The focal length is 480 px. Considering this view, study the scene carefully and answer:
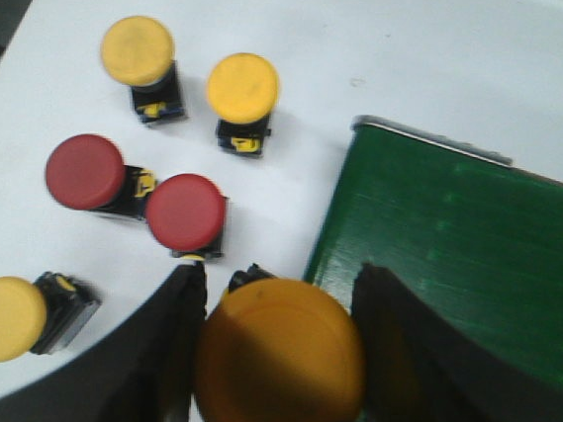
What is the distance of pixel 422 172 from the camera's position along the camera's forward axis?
0.244m

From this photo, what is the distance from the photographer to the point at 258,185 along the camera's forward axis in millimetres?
312

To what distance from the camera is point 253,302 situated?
108mm

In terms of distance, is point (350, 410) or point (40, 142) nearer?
point (350, 410)

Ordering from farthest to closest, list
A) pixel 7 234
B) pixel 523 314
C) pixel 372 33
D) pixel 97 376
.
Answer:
pixel 372 33, pixel 7 234, pixel 523 314, pixel 97 376

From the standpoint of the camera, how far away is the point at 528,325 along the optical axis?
0.768 feet

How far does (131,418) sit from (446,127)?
294 millimetres

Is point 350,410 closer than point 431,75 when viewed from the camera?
Yes

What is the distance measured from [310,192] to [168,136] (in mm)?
99

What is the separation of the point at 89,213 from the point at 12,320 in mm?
96

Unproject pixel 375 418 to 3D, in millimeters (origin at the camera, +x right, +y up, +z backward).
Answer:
(20, -44, -106)

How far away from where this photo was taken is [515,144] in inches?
12.51

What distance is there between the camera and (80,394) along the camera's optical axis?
2.63 inches

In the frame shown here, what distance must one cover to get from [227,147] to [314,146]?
0.190 feet

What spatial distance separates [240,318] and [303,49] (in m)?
0.258

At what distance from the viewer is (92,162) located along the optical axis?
237mm

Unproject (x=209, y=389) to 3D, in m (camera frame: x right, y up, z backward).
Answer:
(-0.015, -0.037, -0.104)

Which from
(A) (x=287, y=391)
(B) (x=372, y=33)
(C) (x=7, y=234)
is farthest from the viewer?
(B) (x=372, y=33)

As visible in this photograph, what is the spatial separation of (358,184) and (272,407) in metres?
0.158

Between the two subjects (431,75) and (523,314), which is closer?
(523,314)

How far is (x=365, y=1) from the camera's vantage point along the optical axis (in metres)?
0.332

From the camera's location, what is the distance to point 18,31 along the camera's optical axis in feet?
1.070

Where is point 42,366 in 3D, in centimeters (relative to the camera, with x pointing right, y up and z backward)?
(-14.2, -9.2, -29.4)
